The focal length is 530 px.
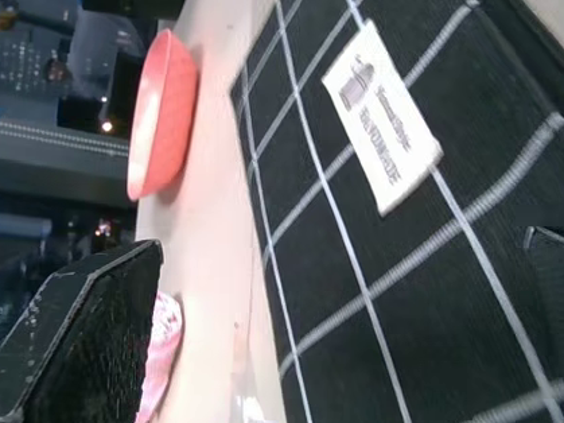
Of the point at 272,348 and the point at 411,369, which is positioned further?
the point at 272,348

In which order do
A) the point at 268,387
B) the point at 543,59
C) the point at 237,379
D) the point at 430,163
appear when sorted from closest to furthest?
the point at 543,59
the point at 430,163
the point at 268,387
the point at 237,379

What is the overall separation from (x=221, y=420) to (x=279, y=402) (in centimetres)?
8.0

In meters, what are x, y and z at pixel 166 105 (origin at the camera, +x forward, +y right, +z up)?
(0.440, -0.094, 0.086)

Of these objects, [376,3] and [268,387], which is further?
[268,387]

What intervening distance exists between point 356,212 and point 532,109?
0.223 ft

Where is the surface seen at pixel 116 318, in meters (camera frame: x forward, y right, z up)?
(0.079, -0.024, -0.016)

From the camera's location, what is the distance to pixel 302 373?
180mm

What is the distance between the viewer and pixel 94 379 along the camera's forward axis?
0.229 feet

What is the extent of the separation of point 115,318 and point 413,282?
82mm

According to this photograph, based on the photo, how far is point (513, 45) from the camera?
0.389 ft

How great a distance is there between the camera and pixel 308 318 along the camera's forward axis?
183mm

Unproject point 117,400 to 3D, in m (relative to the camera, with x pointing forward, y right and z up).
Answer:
(0.077, -0.024, -0.028)

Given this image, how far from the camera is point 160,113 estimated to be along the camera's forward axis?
44.1 centimetres

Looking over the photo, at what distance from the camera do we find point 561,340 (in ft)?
0.27

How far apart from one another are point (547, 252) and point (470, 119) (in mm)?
47

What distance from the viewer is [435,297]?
12.6 centimetres

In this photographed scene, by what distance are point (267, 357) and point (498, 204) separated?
0.14 metres

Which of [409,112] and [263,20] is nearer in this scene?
[409,112]

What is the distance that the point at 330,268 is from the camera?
17.5 centimetres

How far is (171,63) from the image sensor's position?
44.5cm

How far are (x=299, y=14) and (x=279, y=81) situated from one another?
31 mm

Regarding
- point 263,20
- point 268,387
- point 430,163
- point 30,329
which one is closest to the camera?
point 30,329
